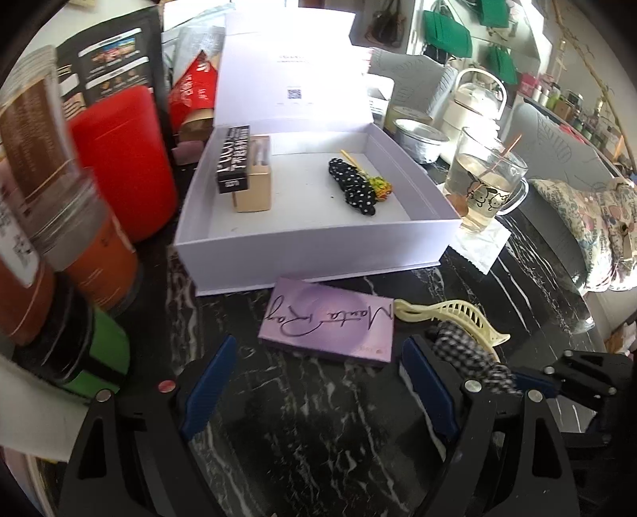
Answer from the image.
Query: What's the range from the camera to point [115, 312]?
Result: About 15.5 centimetres.
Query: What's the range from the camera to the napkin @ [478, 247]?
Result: About 24.0 centimetres.
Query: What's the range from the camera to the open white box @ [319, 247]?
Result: About 16.8 centimetres.
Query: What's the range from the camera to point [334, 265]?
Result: About 18.8 centimetres.
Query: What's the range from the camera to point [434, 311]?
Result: About 17.1 centimetres.
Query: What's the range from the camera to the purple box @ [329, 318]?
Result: About 16.3 centimetres.
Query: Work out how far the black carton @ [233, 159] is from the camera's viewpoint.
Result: About 18.6 centimetres.
